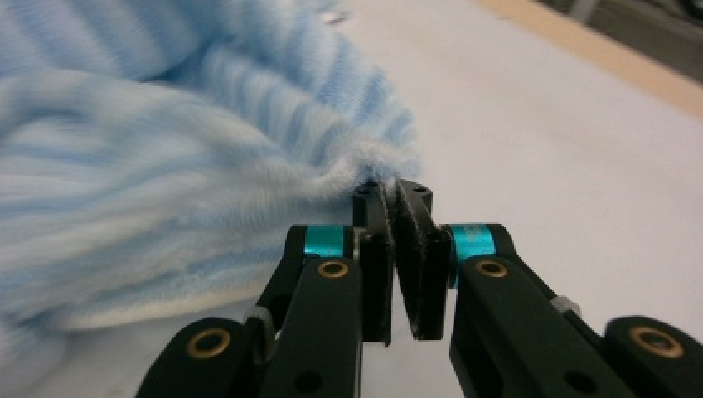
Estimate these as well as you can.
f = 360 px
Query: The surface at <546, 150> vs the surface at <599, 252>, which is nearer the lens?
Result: the surface at <599, 252>
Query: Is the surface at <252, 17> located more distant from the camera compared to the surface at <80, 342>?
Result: yes
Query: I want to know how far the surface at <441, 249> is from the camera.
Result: 3.0 in
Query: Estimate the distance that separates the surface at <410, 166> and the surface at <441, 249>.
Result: 3.8 in
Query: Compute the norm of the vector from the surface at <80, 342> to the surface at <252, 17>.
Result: 5.9 in
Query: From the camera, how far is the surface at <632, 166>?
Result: 7.3 in
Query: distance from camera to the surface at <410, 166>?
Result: 6.7 in
